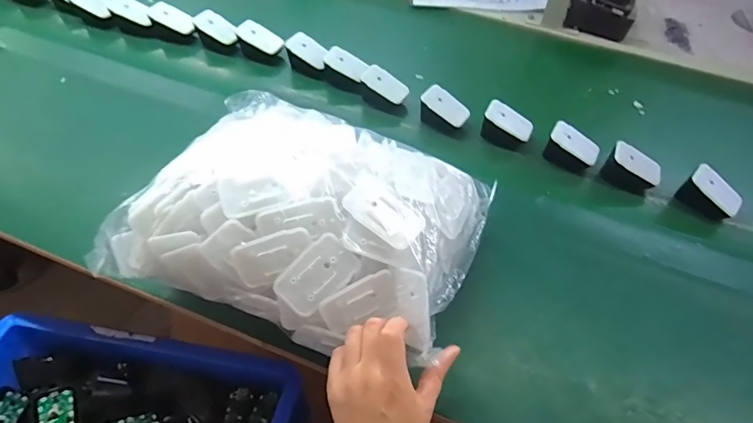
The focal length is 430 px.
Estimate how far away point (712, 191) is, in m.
0.541
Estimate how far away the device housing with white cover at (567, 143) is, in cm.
60.4
